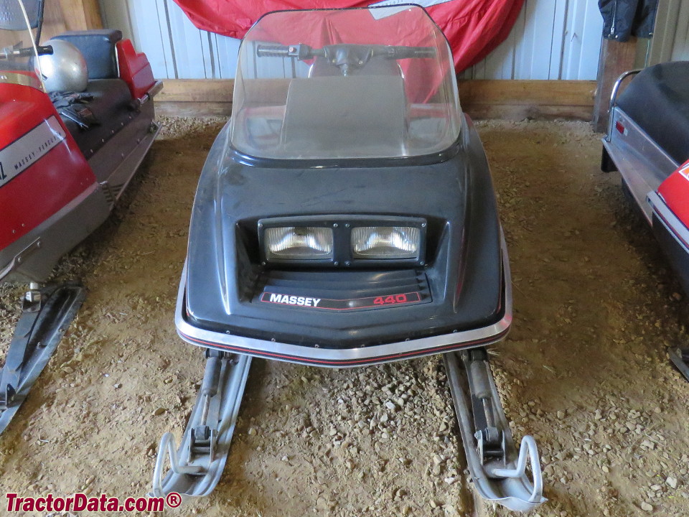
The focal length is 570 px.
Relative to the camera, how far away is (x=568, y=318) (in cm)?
252

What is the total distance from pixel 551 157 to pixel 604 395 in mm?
2410

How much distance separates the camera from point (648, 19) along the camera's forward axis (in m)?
3.96

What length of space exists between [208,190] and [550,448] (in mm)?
1489

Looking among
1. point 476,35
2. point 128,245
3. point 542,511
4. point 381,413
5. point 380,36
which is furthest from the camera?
point 476,35

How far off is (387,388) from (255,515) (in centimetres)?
67

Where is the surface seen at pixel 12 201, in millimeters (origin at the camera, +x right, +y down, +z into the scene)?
(-1374, -236, 2377)

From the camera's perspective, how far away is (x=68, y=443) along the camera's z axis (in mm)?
2000

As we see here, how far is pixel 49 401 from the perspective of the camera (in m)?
2.18

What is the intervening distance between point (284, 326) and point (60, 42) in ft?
8.24

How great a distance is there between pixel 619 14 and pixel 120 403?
4025 mm

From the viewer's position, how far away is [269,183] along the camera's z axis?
197 cm

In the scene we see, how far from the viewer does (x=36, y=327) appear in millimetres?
2496

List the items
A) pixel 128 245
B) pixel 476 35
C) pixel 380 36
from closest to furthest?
pixel 380 36 → pixel 128 245 → pixel 476 35

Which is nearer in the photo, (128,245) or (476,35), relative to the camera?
(128,245)

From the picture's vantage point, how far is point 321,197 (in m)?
1.91

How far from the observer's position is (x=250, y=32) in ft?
8.00

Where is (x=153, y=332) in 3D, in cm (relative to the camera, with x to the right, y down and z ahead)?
(-84, 33, 254)

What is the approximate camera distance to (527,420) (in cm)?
201

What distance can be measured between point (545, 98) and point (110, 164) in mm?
3388

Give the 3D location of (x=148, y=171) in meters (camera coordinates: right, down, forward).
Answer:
(-1.39, -0.61, 4.08)

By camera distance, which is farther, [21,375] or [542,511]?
[21,375]
